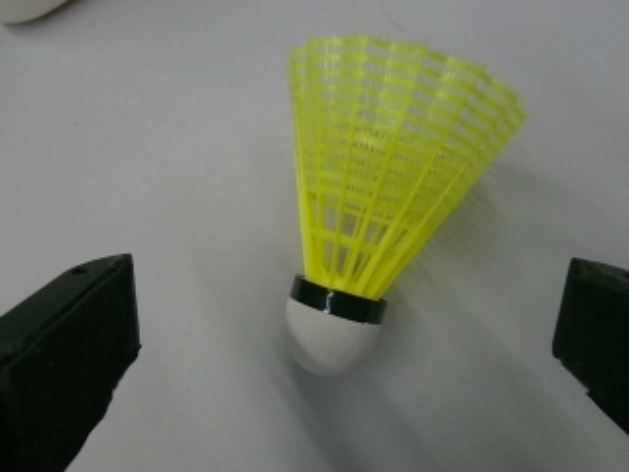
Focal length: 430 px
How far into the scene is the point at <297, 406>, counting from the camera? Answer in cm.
12.4
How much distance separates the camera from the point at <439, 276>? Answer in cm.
13.0
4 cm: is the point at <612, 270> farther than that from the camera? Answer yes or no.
Yes
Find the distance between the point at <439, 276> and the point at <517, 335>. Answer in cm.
2.6
